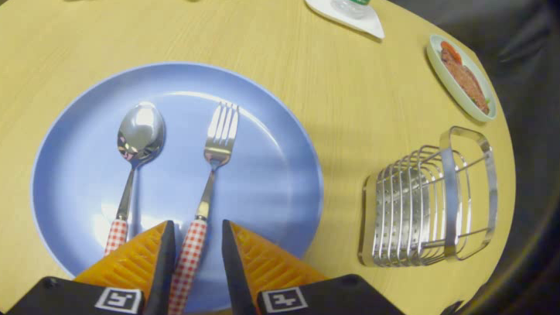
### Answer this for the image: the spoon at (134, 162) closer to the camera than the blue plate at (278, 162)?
yes

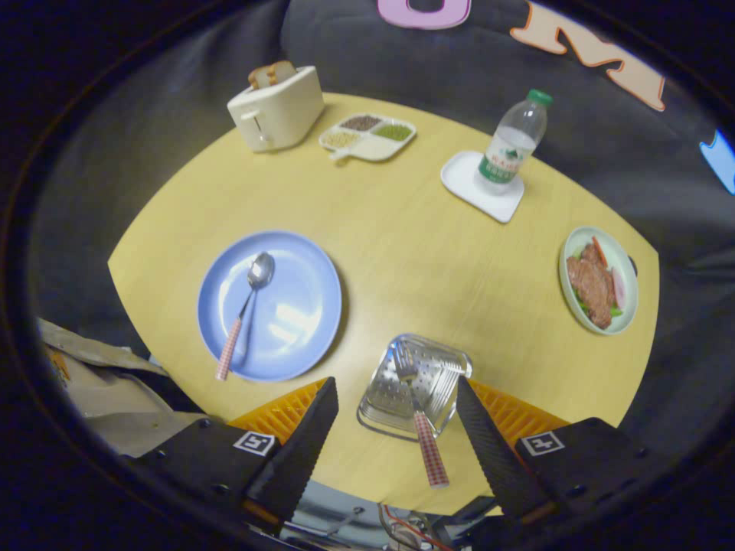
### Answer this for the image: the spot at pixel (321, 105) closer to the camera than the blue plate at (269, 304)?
no

